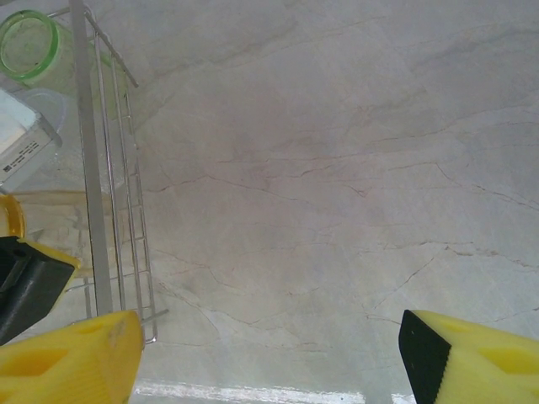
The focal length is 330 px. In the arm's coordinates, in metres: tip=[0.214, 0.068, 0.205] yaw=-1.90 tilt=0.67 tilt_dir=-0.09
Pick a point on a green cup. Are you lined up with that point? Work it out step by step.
Green cup: at (30, 43)
Spot straight below the gripper: (312, 287)
Error right in the image ≈ -0.205 m
Error up in the image ≈ 0.190 m
Image right, in the arm's axes = (cos(yaw), sin(yaw)) = (cos(-1.90), sin(-1.90)) = (-0.323, -0.946)
Image up, in the arm's axes = (-sin(yaw), cos(yaw)) = (0.946, -0.323)
Move = error right · image right + error up · image up = -0.205 · (-0.323, -0.946) + 0.190 · (0.946, -0.323) = (0.246, 0.133) m
New position = tip + move = (0.214, 0.068) + (0.246, 0.133) = (0.460, 0.201) m
Distance to move = √(0.246² + 0.133²) = 0.280 m
Lined up (within 0.02 m)? 0.280 ≥ 0.02, so no
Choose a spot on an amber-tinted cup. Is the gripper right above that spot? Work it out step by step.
Amber-tinted cup: at (51, 219)
Spot straight below the gripper: (312, 287)
Error right in the image ≈ -0.271 m
Error up in the image ≈ 0.069 m
Image right, in the arm's axes = (cos(yaw), sin(yaw)) = (cos(-1.90), sin(-1.90)) = (-0.323, -0.946)
Image up, in the arm's axes = (-sin(yaw), cos(yaw)) = (0.946, -0.323)
Move = error right · image right + error up · image up = -0.271 · (-0.323, -0.946) + 0.069 · (0.946, -0.323) = (0.153, 0.234) m
New position = tip + move = (0.214, 0.068) + (0.153, 0.234) = (0.367, 0.302) m
Distance to move = √(0.153² + 0.234²) = 0.280 m
Lined up (within 0.02 m)? 0.280 ≥ 0.02, so no
